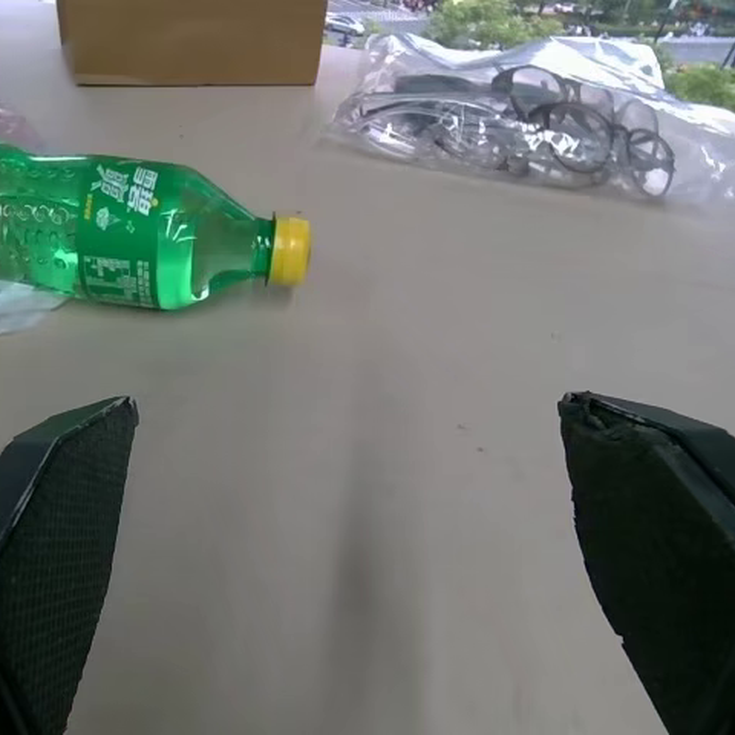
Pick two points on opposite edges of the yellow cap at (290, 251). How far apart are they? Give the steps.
Physical size ≈ 2.9 cm
Edges: (286, 285), (295, 217)
Apparent size = √((295 - 286)² + (285 - 217)²) = 69 px
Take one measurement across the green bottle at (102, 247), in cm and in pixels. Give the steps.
Physical size ≈ 5.7 cm
Edges: (96, 301), (114, 158)
Apparent size = √((114 - 96)² + (301 - 158)²) = 144 px
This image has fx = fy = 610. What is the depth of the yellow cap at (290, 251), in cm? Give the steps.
Distance = focal length × physical size / apparent size = 610 × 2.9 / 69 = 25.6 cm
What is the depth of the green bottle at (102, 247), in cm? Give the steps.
Distance = focal length × physical size / apparent size = 610 × 5.7 / 144 = 24.1 cm
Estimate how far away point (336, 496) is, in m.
0.20
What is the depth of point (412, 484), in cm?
20.5
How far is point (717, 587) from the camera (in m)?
0.06
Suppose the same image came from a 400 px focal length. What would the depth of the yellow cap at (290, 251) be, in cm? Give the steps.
Distance = focal length × physical size / apparent size = 400 × 2.9 / 69 = 16.8 cm
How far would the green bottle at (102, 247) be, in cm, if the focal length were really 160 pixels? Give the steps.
Distance = focal length × physical size / apparent size = 160 × 5.7 / 144 = 6.3 cm
